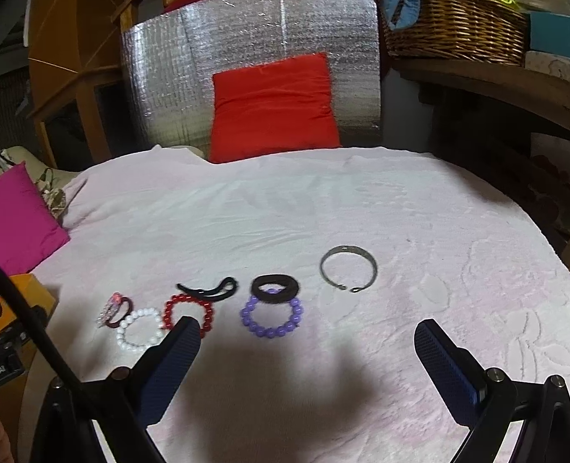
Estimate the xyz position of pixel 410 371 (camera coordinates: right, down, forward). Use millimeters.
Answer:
(101, 114, 170)

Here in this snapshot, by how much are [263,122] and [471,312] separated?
0.719m

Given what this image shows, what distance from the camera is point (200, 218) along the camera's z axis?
41.3 cm

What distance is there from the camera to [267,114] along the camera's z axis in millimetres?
736

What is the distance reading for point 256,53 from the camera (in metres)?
0.767

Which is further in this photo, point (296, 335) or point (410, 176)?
point (410, 176)

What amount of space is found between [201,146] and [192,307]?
0.900m

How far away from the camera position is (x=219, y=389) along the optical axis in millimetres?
180

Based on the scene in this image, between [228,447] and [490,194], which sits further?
[490,194]

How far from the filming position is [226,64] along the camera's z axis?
79.4 cm

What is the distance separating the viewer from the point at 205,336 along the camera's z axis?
226mm

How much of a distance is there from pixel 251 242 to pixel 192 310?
0.396 feet

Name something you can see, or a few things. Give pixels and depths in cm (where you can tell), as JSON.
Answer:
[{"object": "purple bead bracelet", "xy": [271, 314]}, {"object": "metal cuff", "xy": [349, 269], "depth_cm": 27.6}, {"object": "wicker basket", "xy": [455, 25]}]

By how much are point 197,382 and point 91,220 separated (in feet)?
1.941

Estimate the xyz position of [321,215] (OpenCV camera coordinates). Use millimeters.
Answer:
(52, -23, 366)

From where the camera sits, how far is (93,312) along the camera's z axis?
0.270 metres

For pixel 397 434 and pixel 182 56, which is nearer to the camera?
pixel 397 434

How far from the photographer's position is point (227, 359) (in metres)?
0.203
